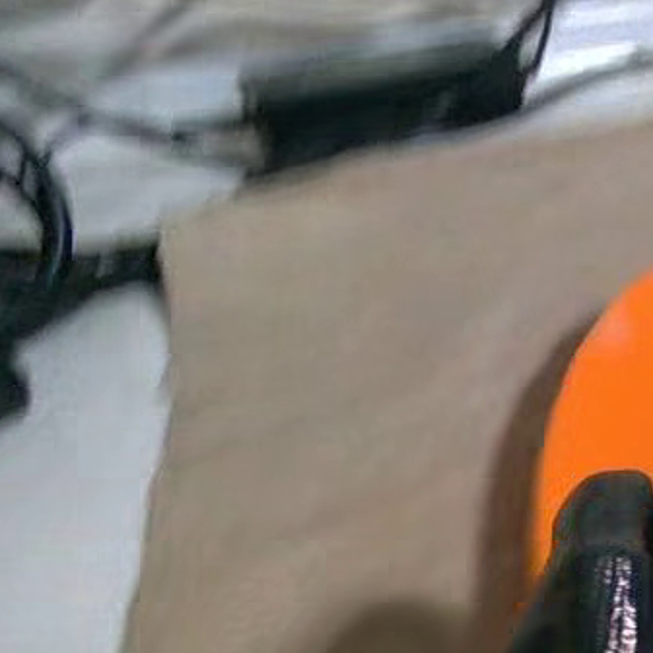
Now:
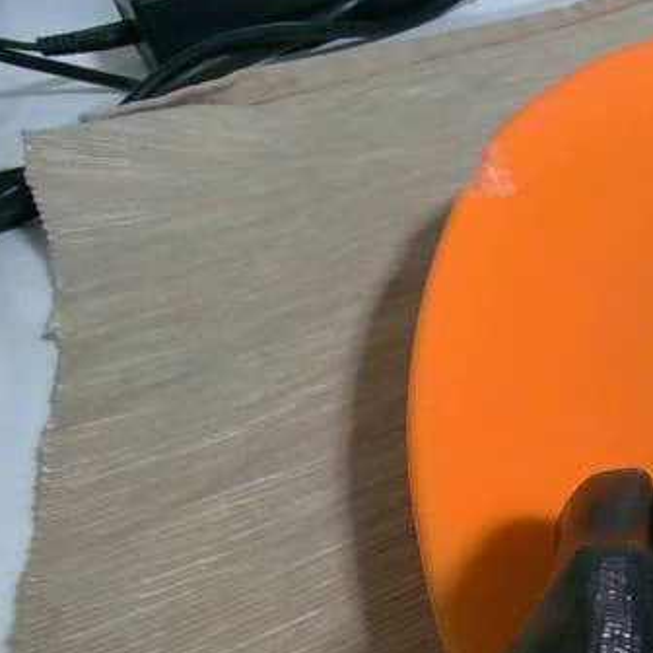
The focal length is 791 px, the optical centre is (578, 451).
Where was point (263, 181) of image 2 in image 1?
[354, 267]
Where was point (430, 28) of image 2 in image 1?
[510, 133]
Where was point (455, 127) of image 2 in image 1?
[526, 229]
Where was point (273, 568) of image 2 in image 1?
[342, 610]
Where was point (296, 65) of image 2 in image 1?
[390, 167]
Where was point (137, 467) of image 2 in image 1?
[232, 512]
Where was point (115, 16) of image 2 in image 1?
[238, 110]
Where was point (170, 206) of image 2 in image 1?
[273, 285]
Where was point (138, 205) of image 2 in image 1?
[247, 281]
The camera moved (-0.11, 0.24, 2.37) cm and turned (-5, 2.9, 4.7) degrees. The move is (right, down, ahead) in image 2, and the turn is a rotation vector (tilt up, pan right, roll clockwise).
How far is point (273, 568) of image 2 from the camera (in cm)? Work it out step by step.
Same point in image 1: (342, 610)
Lens distortion: small
With the camera's turn undone = (342, 610) rotated by (5, -2.9, -4.7) degrees = (313, 562)
Disparity in x = 313 - 273 = 40 px
Pixels from centre = 313 - 578 = -265 px
Depth = (focal length · move right - pixels from centre · move ahead) / disparity = (791 · (-0.11) - (-265) · 2.37) / 40 = (-87.01 - (-628.05)) / 40 = 541.04 / 40 = 13.5 cm
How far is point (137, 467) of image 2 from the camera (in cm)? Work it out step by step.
Same point in image 1: (232, 512)
Lens distortion: small
With the camera's turn undone = (232, 512) rotated by (5, -2.9, -4.7) degrees = (188, 474)
Disparity in x = 188 - 137 = 51 px
Pixels from centre = 188 - 578 = -390 px
Depth = (focal length · move right - pixels from centre · move ahead) / disparity = (791 · (-0.11) - (-390) · 2.37) / 51 = (-87.01 - (-924.3)) / 51 = 837.29 / 51 = 16.4 cm
